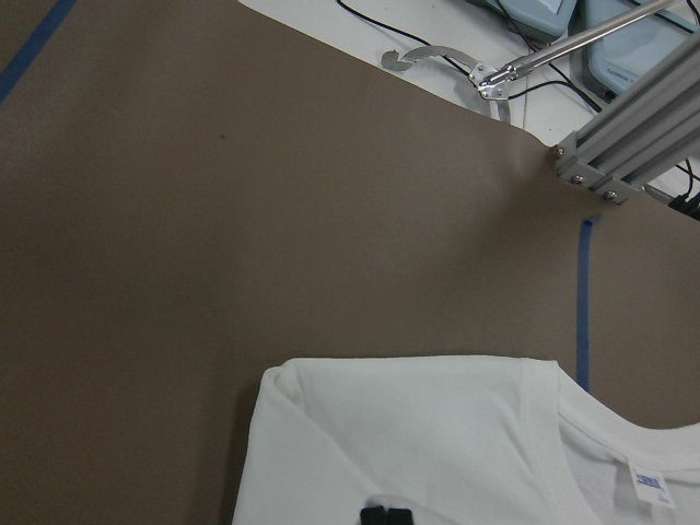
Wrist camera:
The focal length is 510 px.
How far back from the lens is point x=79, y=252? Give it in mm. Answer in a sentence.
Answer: I'd say 266 millimetres.
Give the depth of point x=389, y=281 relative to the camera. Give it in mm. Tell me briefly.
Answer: Looks like 324 millimetres.
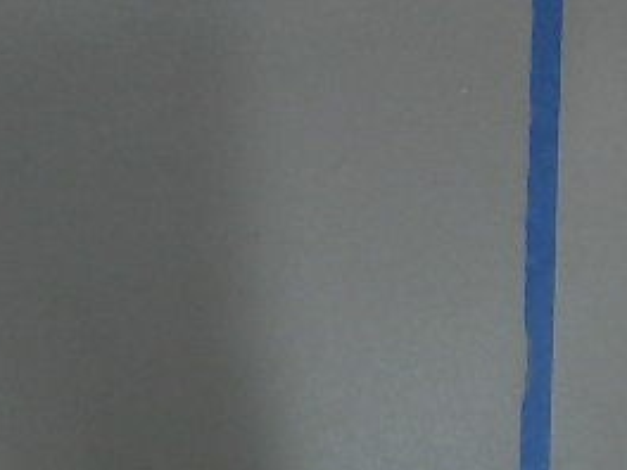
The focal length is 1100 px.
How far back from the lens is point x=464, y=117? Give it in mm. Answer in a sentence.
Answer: I'd say 354 millimetres.
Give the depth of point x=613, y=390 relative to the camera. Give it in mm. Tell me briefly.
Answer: Looks like 365 millimetres.
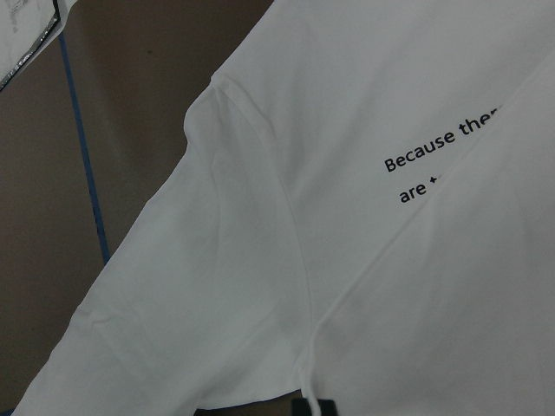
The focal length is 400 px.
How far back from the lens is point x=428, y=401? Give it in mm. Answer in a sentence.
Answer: I'd say 219 millimetres.
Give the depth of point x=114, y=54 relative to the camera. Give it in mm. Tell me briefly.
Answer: Looks like 429 millimetres.
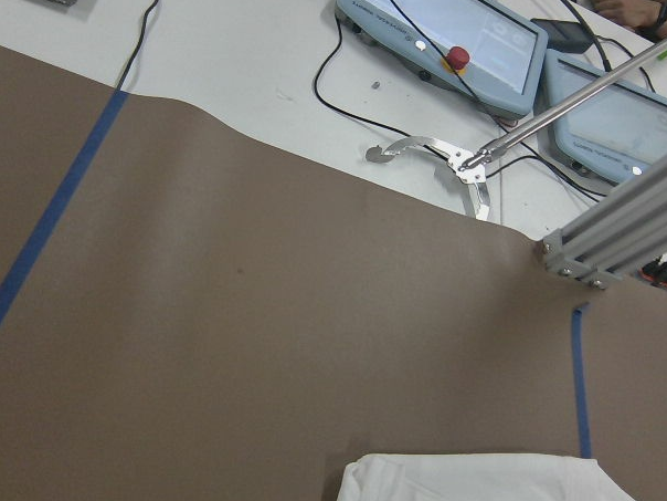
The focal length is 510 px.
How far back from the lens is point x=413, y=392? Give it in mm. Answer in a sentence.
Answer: I'd say 345 millimetres.
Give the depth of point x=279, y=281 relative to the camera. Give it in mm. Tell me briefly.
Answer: Looks like 351 millimetres.
